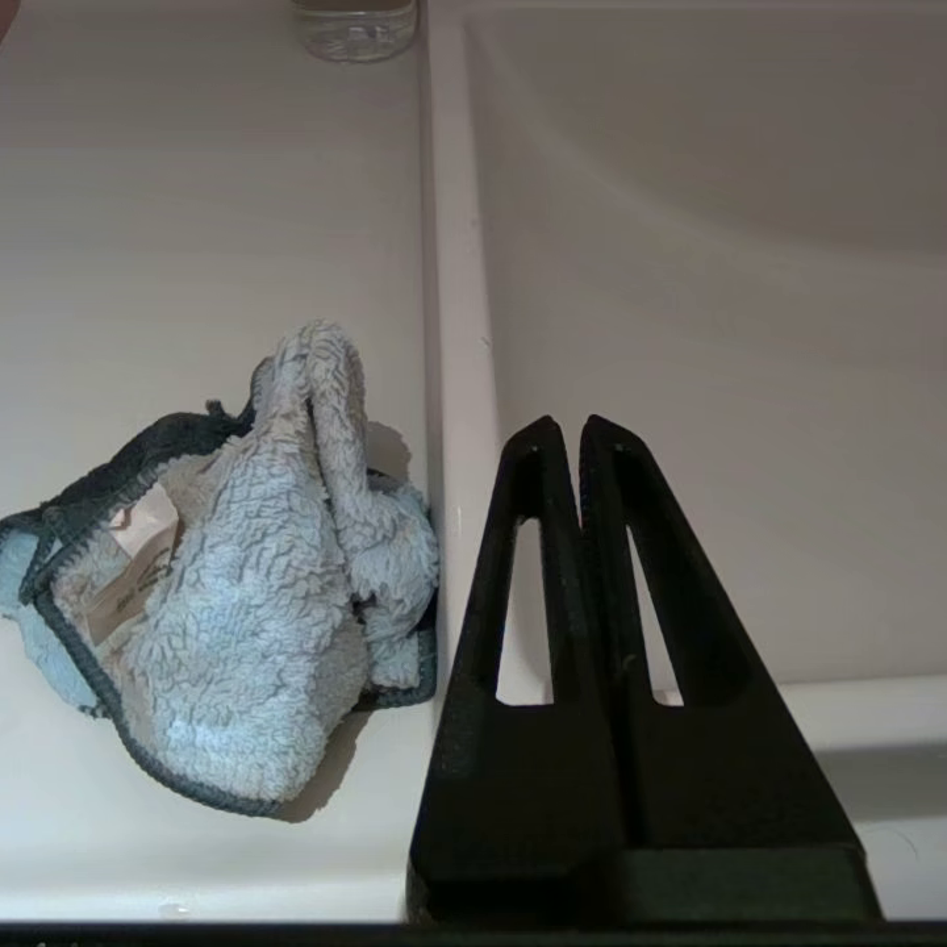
Operator: Determine whether the towel at <211, 583> is wider than 27 centimeters. Answer in JSON.
Robot: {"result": false}
Operator: hey which is further back, the towel at <211, 583> or the sink basin
Answer in JSON.
Robot: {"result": "sink basin"}
